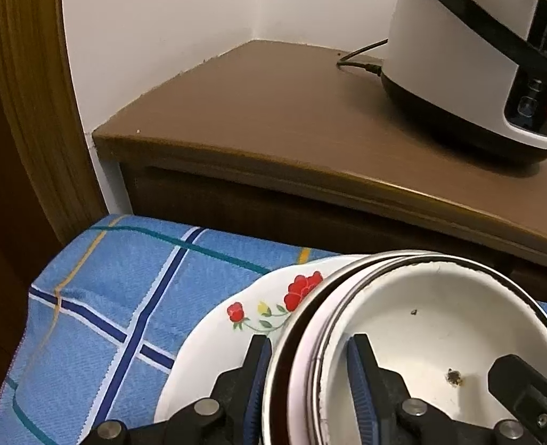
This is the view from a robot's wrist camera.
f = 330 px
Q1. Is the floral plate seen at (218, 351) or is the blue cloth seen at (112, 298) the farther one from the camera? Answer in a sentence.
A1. My answer is the blue cloth.

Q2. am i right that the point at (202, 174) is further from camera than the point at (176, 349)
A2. yes

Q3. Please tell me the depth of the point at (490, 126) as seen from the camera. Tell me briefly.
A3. 8.5 in, roughly.

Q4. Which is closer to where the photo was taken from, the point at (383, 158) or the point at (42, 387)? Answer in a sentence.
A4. The nearer one is the point at (42, 387).

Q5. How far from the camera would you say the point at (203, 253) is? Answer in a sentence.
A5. I'd estimate 8.5 in.

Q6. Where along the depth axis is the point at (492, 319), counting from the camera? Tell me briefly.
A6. Estimated at 4.3 in.

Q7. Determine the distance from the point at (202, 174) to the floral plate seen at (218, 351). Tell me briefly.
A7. Roughly 6.2 in in a straight line.

